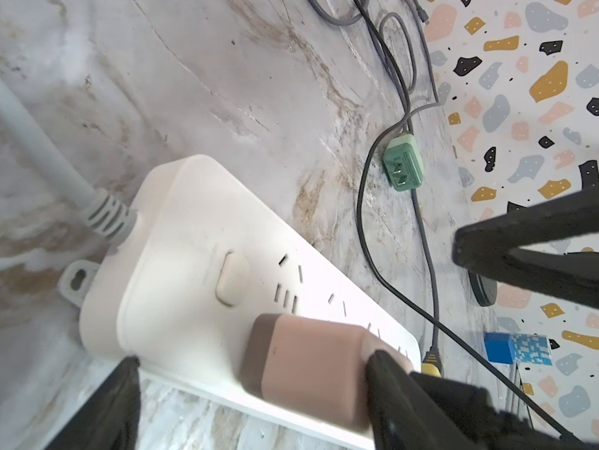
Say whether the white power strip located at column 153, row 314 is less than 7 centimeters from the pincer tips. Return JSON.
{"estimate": true}
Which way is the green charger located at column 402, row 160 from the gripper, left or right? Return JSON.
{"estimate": "right"}
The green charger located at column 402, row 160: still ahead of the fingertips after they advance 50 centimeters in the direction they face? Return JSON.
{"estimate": false}
